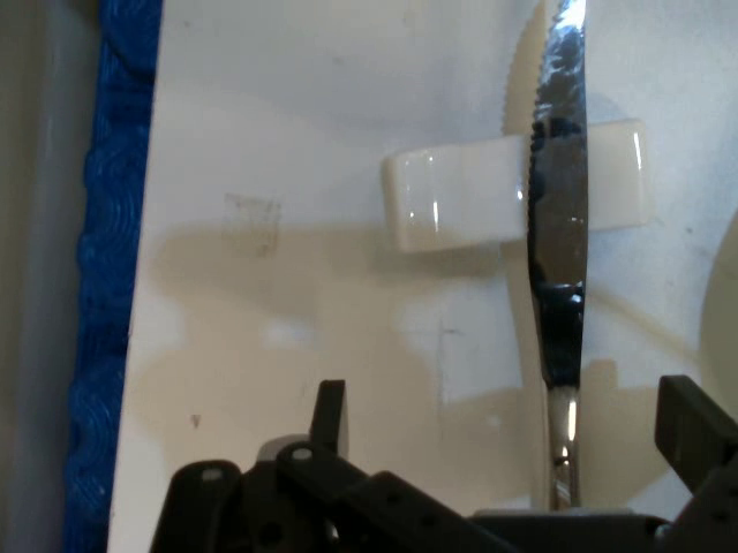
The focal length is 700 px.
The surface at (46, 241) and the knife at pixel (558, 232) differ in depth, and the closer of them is the knife at pixel (558, 232).
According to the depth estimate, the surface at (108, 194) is 17.0 inches from the camera.
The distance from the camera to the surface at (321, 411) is 6.0 inches.
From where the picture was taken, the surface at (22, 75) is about 17.9 inches away.
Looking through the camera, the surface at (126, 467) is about 9.5 inches away.
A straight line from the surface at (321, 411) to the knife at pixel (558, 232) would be 3.8 inches long.
